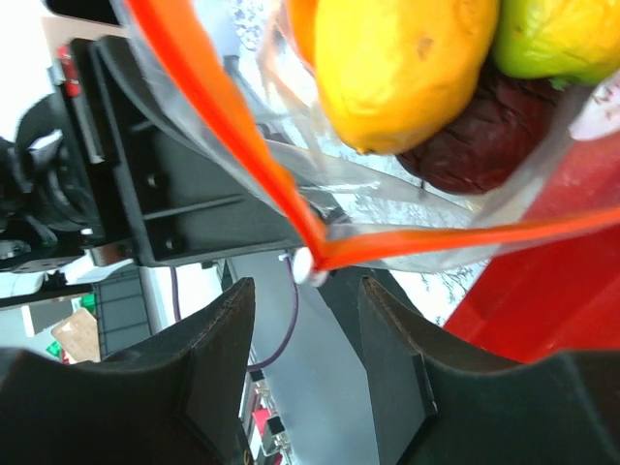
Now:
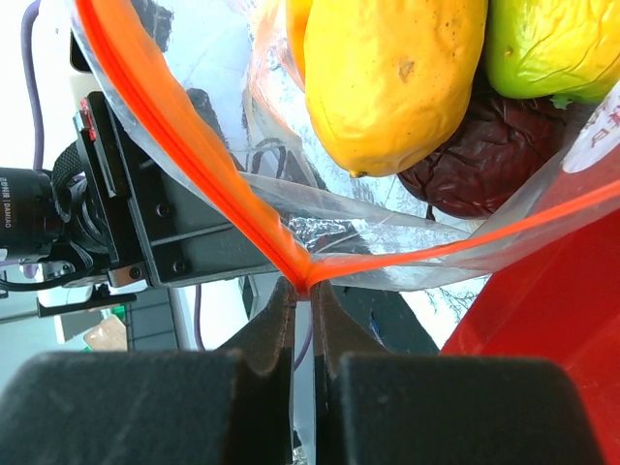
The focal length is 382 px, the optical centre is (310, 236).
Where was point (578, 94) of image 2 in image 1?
[578, 76]
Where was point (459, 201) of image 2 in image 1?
[452, 178]
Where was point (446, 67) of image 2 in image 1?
[461, 45]
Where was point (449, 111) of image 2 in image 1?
[460, 89]
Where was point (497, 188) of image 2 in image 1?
[489, 165]
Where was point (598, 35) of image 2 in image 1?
[603, 18]
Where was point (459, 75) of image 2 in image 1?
[472, 53]
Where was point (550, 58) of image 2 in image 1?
[557, 39]
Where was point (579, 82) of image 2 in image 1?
[581, 64]
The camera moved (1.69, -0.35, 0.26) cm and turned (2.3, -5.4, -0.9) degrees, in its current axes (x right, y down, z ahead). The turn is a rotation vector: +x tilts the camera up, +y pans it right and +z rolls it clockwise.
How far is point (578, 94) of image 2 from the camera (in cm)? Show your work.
In image 1: (578, 76)
Lens distortion: small
Without the rotation = (578, 76) rotated by (-2.3, 5.4, 0.9) degrees = (633, 87)
Shift in x = 633 - 578 = 55 px
Pixels from centre = 633 - 310 = 323 px
Depth = (focal length * move right - pixels from centre * move ahead) / shift = (382 * 1.69 - 323 * 0.26) / 55 = (645.58 - 83.98) / 55 = 561.6 / 55 = 10.2 cm
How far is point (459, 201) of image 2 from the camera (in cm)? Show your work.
In image 1: (452, 178)
Lens distortion: small
Without the rotation = (452, 178) rotated by (-2.3, 5.4, 0.9) degrees = (495, 194)
Shift in x = 495 - 459 = 36 px
Pixels from centre = 495 - 310 = 185 px
Depth = (focal length * move right - pixels from centre * move ahead) / shift = (382 * 1.69 - 185 * 0.26) / 36 = (645.58 - 48.1) / 36 = 597.48 / 36 = 16.6 cm
